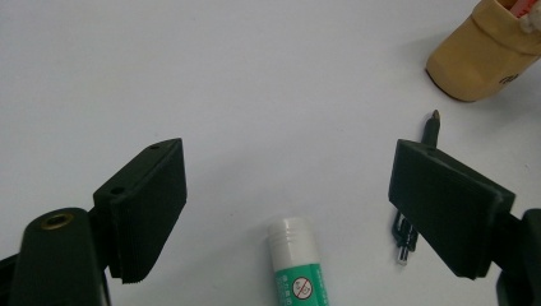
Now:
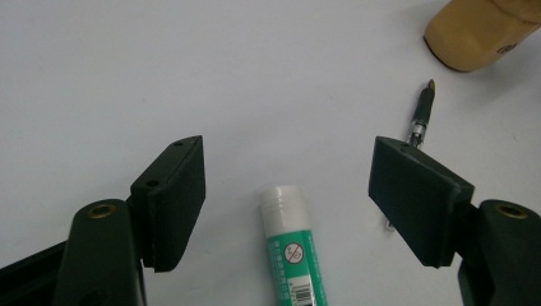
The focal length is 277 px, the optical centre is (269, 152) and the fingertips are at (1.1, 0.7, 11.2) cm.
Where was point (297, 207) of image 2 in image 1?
[305, 239]
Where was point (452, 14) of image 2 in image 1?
[451, 48]
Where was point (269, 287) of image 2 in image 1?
out of view
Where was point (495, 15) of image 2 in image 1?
[494, 49]
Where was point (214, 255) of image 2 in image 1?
[221, 290]
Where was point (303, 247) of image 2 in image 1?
[311, 282]
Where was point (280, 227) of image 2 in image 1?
[288, 261]
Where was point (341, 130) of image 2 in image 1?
[348, 161]
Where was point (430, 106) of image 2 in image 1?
[436, 136]
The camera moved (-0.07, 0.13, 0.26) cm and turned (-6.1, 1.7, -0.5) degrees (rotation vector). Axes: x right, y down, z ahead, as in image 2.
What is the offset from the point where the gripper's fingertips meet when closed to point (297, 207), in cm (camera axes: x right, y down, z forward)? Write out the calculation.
Match in image 1: (305, 239)
Lens distortion: small
Without the rotation = (305, 239) rotated by (6.1, -1.7, 0.5) degrees = (295, 208)
Shift in x = 295 - 297 = -2 px, too small to triangulate
Depth by eye: about 15.0 cm
Right of the camera = (x - centre x) * depth / focal length = (297 - 269) * 15.0 / 277 = 1.5 cm
Down from the camera = (y - centre y) * depth / focal length = (207 - 152) * 15.0 / 277 = 3.0 cm
Offset = (right, down, depth) - fingertips = (1.5, 3.0, 15.0) - (1.1, 0.7, 11.2) = (0.4, 2.3, 3.8) cm
Between the fingers? no
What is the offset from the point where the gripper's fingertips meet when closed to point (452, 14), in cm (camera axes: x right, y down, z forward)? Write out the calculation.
Match in image 1: (451, 48)
Lens distortion: small
Without the rotation = (451, 48) rotated by (6.1, -1.7, 0.5) degrees = (449, 17)
Shift in x = 449 - 452 = -3 px, too small to triangulate
Depth by eye: about 24.3 cm
Right of the camera: about 16.3 cm
Down from the camera: about -12.3 cm
Offset = (right, down, depth) - fingertips = (16.3, -12.3, 24.3) - (1.1, 0.7, 11.2) = (15.2, -13.0, 13.1) cm
Between the fingers? no
